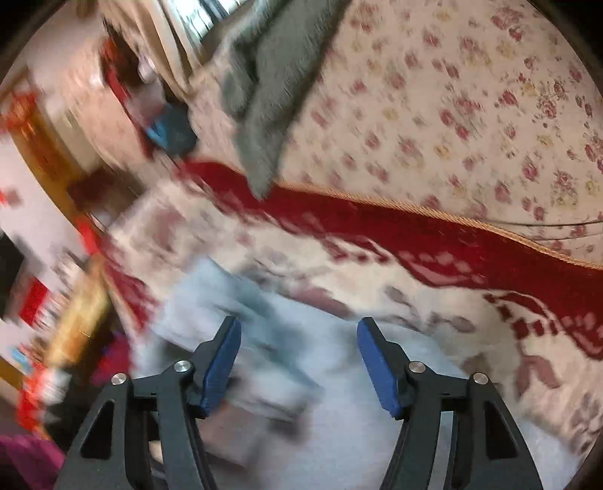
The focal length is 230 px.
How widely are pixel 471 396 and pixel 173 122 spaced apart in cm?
120.3

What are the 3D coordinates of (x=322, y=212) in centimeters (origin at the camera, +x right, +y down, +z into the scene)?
(4.8, -9.1, 43.7)

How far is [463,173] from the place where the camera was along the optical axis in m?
0.25

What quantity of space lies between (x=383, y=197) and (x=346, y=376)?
0.963 ft

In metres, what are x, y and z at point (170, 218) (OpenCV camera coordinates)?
(-0.357, -0.118, 0.574)

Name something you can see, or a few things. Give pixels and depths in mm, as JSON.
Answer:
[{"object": "pants", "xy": [339, 396], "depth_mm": 155}]

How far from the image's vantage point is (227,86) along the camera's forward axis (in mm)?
437

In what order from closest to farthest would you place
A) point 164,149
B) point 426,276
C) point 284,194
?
point 426,276 → point 284,194 → point 164,149

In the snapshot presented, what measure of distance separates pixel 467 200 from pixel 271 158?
40.1 cm

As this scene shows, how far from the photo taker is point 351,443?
0.13 m

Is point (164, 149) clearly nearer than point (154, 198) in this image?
No

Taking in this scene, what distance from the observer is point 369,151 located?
13.41 inches

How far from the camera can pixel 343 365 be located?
17.0 centimetres

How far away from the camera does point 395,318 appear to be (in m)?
0.24

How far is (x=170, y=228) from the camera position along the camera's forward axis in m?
0.56

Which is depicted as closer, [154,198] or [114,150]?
[154,198]

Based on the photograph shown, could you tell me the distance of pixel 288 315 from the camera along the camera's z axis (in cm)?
22.7

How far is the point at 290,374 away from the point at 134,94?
1.11 meters
